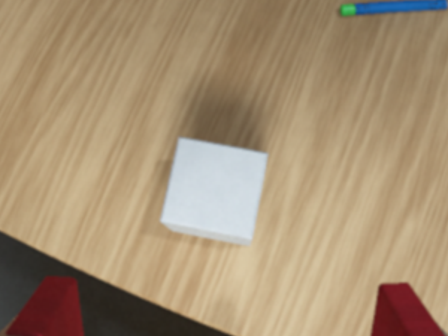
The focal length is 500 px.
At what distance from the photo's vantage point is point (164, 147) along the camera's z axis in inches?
10.42

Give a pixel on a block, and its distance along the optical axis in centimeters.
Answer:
(214,190), 21.4 centimeters

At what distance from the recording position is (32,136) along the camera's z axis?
0.268 metres

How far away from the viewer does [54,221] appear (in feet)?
0.843

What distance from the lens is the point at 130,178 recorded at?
0.857 feet

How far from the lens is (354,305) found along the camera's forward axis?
24.3cm

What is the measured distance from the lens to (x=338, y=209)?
0.254m

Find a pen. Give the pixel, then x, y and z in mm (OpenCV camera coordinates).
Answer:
(398, 6), at (103, -97, 274)

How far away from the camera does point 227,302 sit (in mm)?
245
